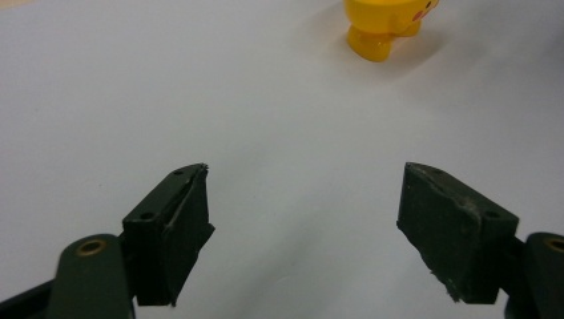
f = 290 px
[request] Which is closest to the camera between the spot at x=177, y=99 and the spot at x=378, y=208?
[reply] spot at x=378, y=208
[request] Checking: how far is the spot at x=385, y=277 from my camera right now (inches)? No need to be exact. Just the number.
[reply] 6
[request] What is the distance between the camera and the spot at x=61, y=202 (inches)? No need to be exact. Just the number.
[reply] 7
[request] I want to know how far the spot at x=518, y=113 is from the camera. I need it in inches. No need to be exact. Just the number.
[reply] 9
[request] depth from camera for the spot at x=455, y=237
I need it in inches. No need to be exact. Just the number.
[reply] 3
